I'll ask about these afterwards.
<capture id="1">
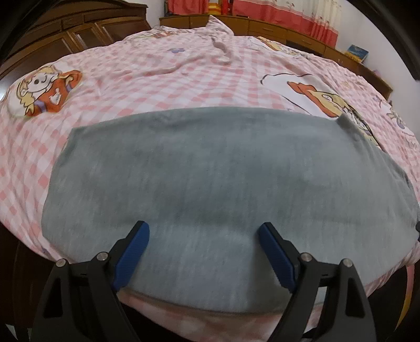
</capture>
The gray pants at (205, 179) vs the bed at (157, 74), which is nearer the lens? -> The gray pants.
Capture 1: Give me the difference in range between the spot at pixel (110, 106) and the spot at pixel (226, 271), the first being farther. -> 7.2 cm farther.
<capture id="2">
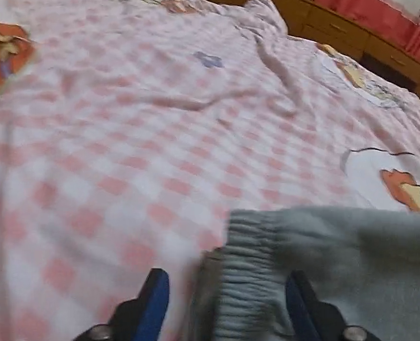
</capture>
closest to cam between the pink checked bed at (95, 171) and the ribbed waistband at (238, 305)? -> The ribbed waistband, by the look of it.
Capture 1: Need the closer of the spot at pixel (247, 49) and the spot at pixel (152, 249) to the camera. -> The spot at pixel (152, 249) is closer to the camera.
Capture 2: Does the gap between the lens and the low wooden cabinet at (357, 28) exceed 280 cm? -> no
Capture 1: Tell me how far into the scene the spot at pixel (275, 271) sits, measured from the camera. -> The depth is 7.7 cm.
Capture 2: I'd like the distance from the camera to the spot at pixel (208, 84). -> The camera is 40.3 cm from the spot at pixel (208, 84).
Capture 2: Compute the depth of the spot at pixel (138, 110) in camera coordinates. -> Approximately 30.5 cm.
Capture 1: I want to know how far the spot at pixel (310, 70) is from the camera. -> Roughly 32.5 cm.
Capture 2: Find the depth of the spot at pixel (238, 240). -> Depth: 14.2 cm.
